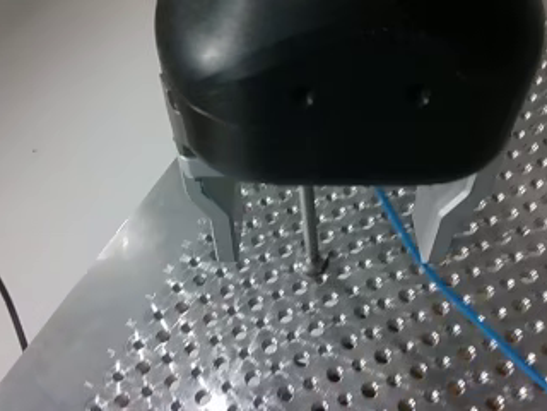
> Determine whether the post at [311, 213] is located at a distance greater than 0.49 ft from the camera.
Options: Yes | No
Yes
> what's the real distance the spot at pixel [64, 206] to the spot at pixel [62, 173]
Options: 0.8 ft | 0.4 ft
0.4 ft
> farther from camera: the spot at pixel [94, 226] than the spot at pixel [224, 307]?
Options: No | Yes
Yes
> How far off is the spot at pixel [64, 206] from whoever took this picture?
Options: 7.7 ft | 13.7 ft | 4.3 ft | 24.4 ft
4.3 ft
